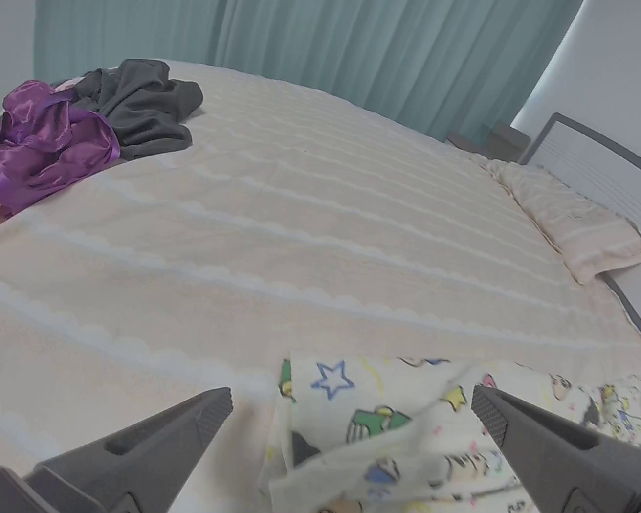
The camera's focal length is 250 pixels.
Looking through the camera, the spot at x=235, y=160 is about 34.2 centimeters away.
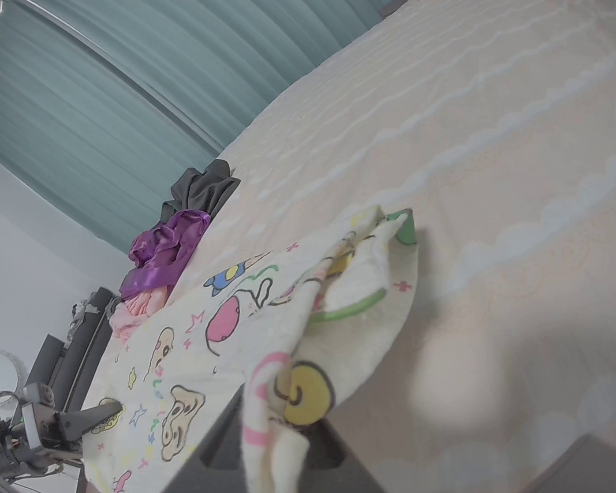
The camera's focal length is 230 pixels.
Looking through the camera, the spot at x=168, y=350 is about 14.3 centimeters away.
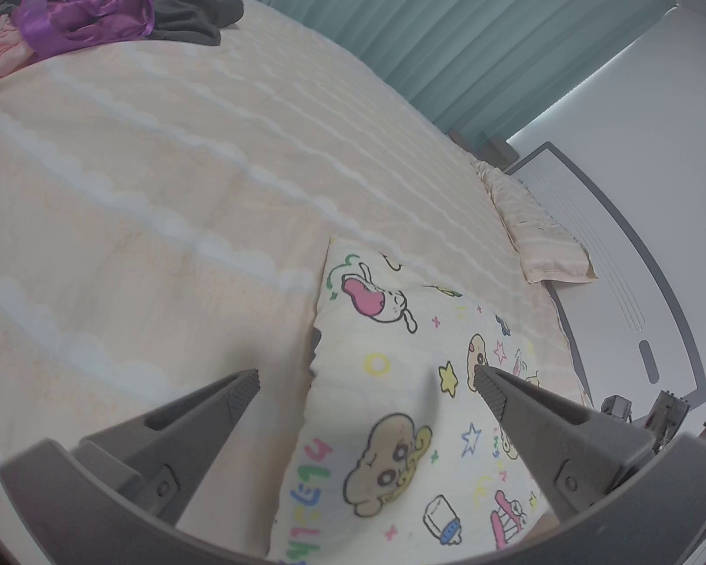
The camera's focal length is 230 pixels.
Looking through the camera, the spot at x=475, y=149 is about 138.0 centimeters away.
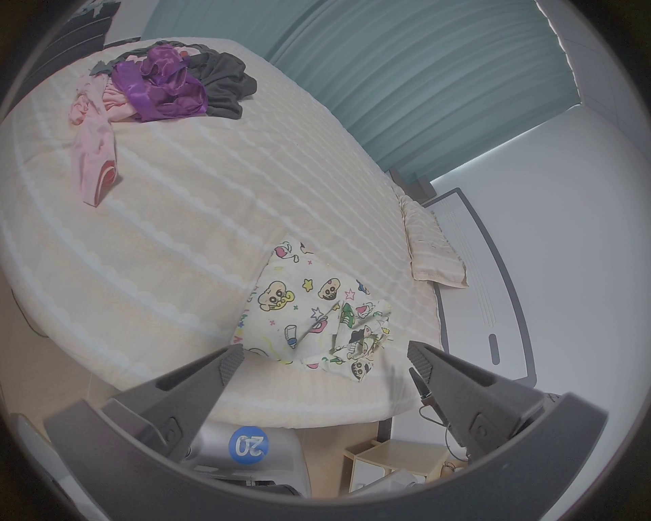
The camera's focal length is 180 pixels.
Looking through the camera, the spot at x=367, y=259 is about 51.1 centimeters away.
